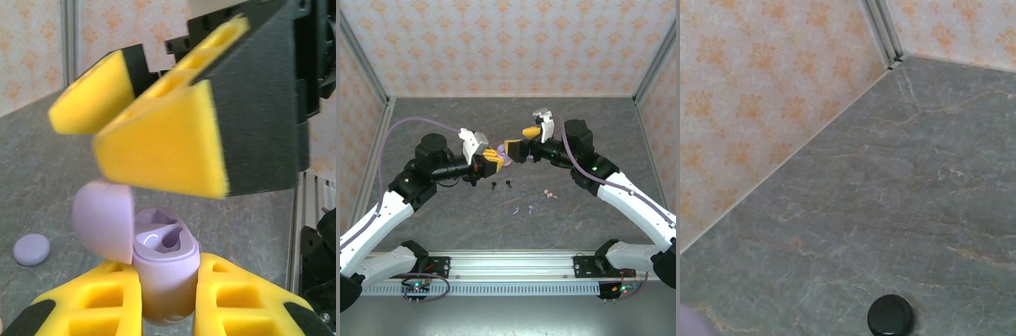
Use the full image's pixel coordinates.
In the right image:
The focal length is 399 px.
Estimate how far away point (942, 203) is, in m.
0.509
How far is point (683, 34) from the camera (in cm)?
64.9
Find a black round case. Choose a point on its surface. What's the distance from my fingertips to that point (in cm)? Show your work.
Where the fingertips would meet: pixel (829, 306), depth ≈ 9.3 cm
Black round case: pixel (890, 317), depth ≈ 41.0 cm
Forward = object depth - fingertip depth = 41.0 - 9.3 = 31.7 cm
Right of the fingertips ≈ 6.4 cm
Down from the fingertips ≈ 13.1 cm
Straight-line distance = sqrt(forward^2 + right^2 + down^2) = sqrt(31.7^2 + 6.4^2 + 13.1^2) = 34.9 cm
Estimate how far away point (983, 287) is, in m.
0.409
